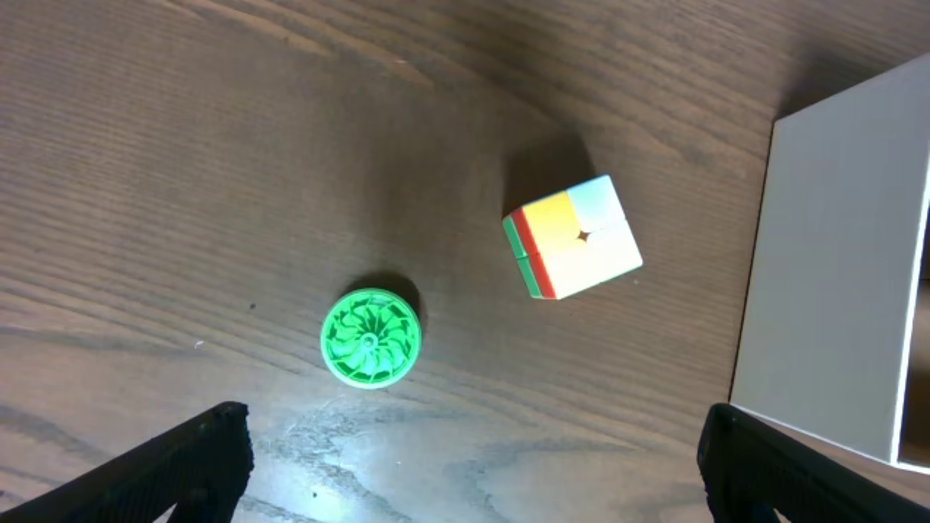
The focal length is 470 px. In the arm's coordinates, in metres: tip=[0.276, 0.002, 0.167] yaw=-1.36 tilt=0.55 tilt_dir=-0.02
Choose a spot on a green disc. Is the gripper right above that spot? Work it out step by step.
Green disc: at (371, 337)
Where the gripper would land: (422, 345)
Offset right in the image ≈ -0.027 m
Offset up in the image ≈ 0.007 m
Image right, in the arm's axes = (cos(yaw), sin(yaw)) = (cos(-1.36), sin(-1.36)) = (0.209, -0.978)
Image up, in the arm's axes = (-sin(yaw), cos(yaw)) = (0.978, 0.209)
Move = offset right · image right + offset up · image up = -0.027 · (0.209, -0.978) + 0.007 · (0.978, 0.209) = (0.001, 0.028) m
Goal = tip + move = (0.276, 0.002) + (0.001, 0.028) = (0.277, 0.030) m
Distance to move = √(0.001² + 0.028²) = 0.028 m
Lined up (within 0.02 m)? 0.028 ≥ 0.02, so no
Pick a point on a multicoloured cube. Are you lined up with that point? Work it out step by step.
Multicoloured cube: at (574, 236)
Where the gripper would land: (422, 345)
Offset right in the image ≈ 0.071 m
Offset up in the image ≈ 0.058 m
Image right, in the arm's axes = (cos(yaw), sin(yaw)) = (cos(-1.36), sin(-1.36)) = (0.209, -0.978)
Image up, in the arm's axes = (-sin(yaw), cos(yaw)) = (0.978, 0.209)
Move = offset right · image right + offset up · image up = 0.071 · (0.209, -0.978) + 0.058 · (0.978, 0.209) = (0.072, -0.057) m
Goal = tip + move = (0.276, 0.002) + (0.072, -0.057) = (0.348, -0.055) m
Distance to move = √(0.072² + (-0.057)²) = 0.092 m
Lined up (within 0.02 m)? 0.092 ≥ 0.02, so no
